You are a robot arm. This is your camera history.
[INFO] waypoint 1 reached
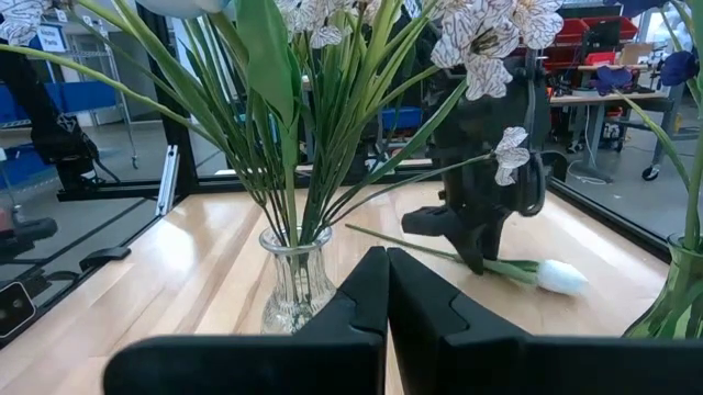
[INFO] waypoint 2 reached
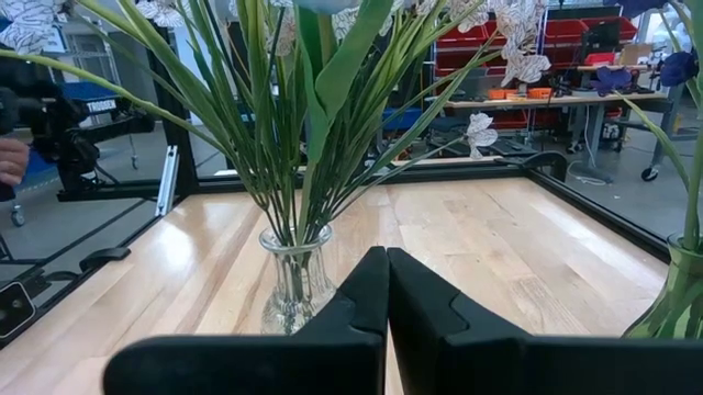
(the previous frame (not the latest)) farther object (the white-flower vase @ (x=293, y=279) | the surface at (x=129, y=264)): The surface at (x=129, y=264).
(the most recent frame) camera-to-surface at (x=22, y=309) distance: 37.7 cm.
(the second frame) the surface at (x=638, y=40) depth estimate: 335.2 cm.
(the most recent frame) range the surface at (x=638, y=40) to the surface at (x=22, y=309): 459.7 cm.
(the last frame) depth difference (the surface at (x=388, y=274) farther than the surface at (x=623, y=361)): 5.0 cm.
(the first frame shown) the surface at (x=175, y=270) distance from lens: 46.5 cm.
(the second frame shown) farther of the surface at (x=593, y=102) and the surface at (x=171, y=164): The surface at (x=593, y=102).
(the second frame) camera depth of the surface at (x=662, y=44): 272.8 cm.
